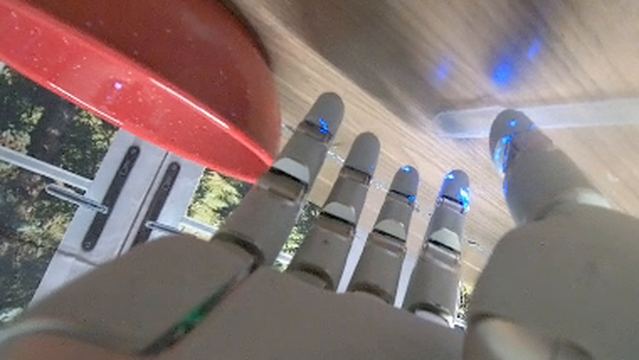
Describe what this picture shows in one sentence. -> A grey robotic hand with its fingers spread is seen close up near a shiny red curved object and a wood-grain surface, with a window and greenery in the background.
What depth does the camera see pixel (x=44, y=59) at? Round it. -> Around 24 centimeters
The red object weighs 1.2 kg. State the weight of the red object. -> The red object weighs 1.2 kg.
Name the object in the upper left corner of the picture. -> It is a shiny red curved object that looks like a bowl.
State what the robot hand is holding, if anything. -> The hand does not appear to be holding anything.
distance from camera to the bowl at pixel (x=98, y=27)? Round it. -> Around 14 centimeters
